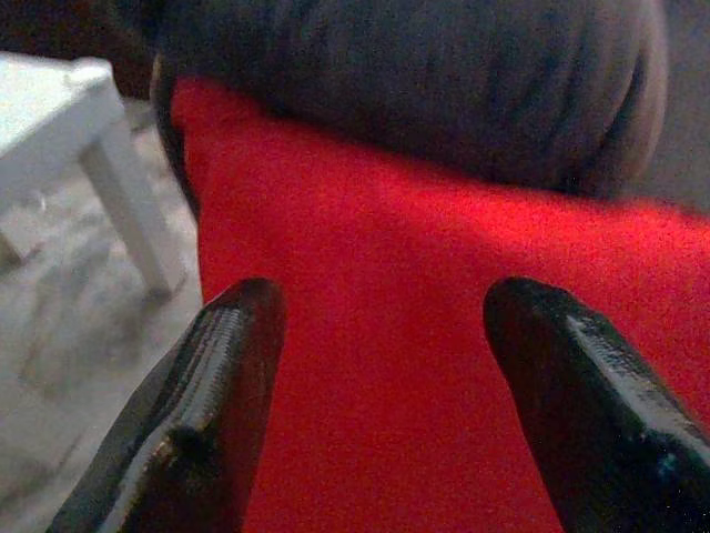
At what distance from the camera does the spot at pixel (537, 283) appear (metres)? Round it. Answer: ~0.09 meters
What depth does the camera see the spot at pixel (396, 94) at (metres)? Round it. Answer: ~0.15 meters
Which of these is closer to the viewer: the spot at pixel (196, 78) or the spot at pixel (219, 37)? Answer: The spot at pixel (219, 37)
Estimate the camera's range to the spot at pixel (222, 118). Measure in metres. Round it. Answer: ~0.18 meters
